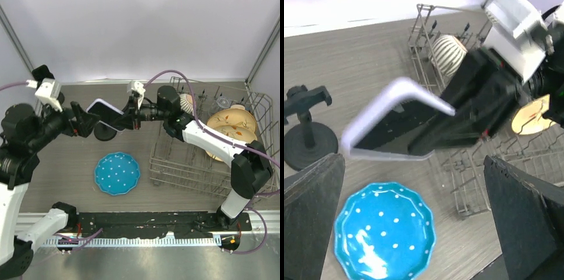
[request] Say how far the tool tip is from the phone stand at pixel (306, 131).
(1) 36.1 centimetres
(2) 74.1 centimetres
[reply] 1
